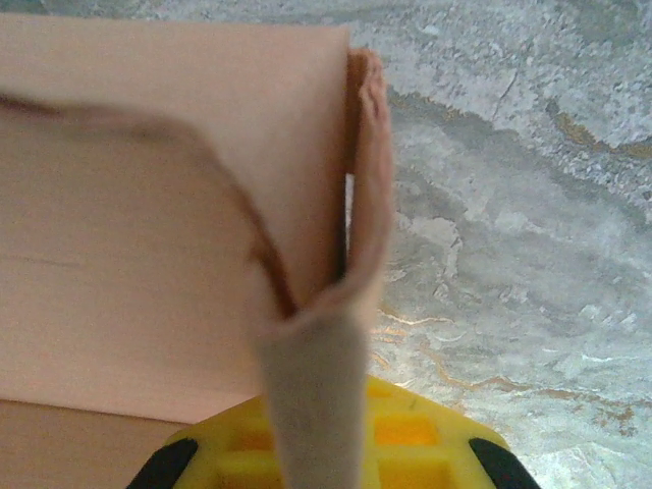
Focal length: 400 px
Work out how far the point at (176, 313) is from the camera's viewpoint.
0.085 m

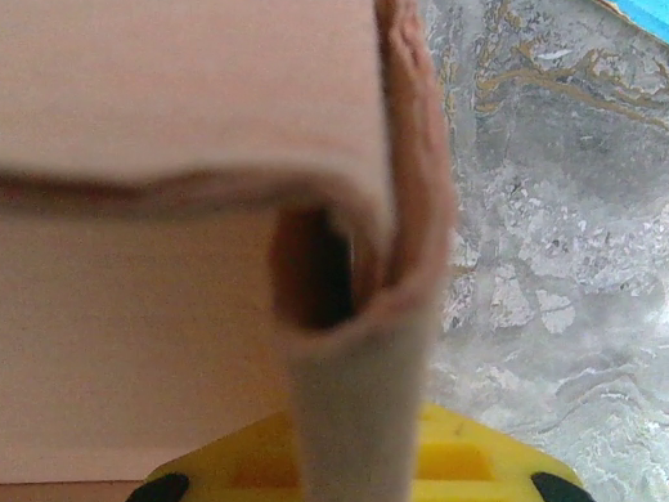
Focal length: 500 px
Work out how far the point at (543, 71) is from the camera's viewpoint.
0.136 m

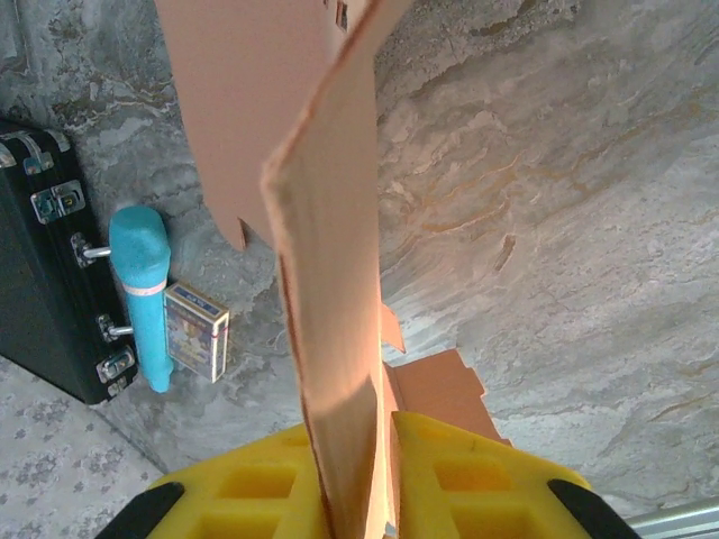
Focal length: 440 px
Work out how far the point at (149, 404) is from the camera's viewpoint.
0.568 m

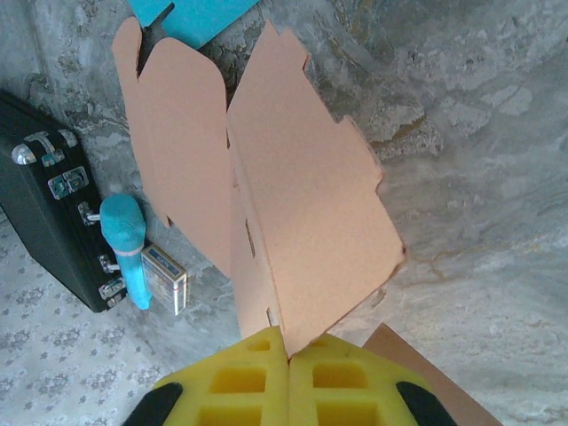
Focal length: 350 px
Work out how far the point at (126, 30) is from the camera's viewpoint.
0.242 m

